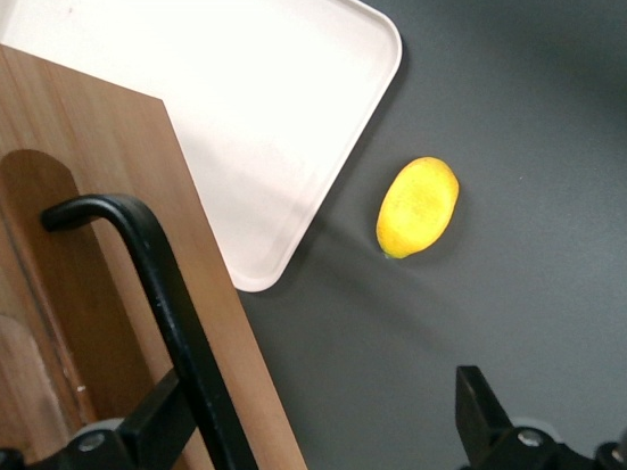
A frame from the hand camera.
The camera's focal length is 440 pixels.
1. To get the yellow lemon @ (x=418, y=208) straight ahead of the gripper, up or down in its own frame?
In the gripper frame, pointing straight at the yellow lemon @ (x=418, y=208) requires the gripper to move up.
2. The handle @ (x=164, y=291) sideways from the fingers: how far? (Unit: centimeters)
Measured sideways from the fingers, the position of the handle @ (x=164, y=291) is 4.5 centimeters left.
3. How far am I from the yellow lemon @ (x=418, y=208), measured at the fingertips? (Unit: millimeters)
Measured at the fingertips, my distance to the yellow lemon @ (x=418, y=208) is 206 millimeters.
